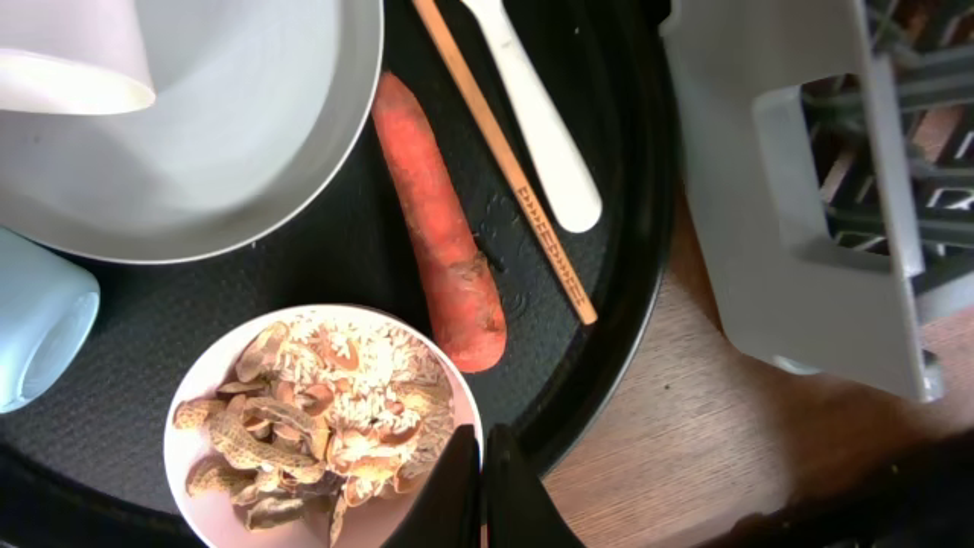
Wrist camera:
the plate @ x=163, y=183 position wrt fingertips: Left 13.5 centimetres, then up 1.7 centimetres, then forward 12.9 centimetres
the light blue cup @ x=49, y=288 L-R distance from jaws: Left 15.6 centimetres
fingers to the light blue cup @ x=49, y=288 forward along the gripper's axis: 8.4 centimetres
